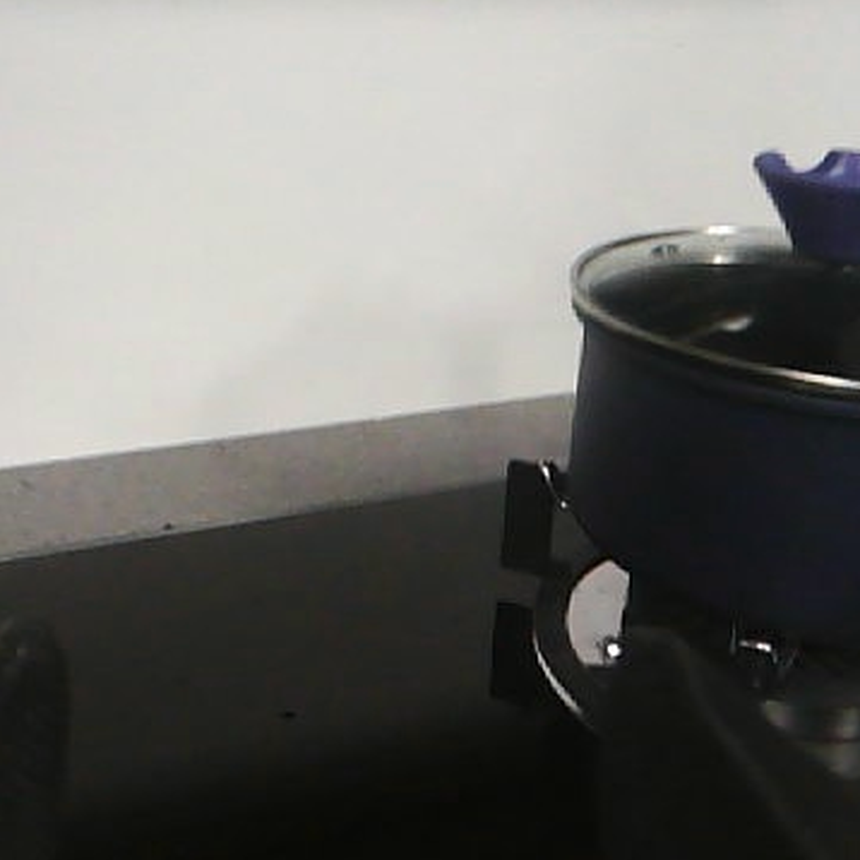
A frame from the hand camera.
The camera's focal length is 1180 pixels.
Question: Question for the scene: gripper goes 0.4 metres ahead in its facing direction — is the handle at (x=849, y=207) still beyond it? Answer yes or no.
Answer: No.

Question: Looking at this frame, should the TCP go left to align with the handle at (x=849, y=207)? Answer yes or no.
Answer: No.

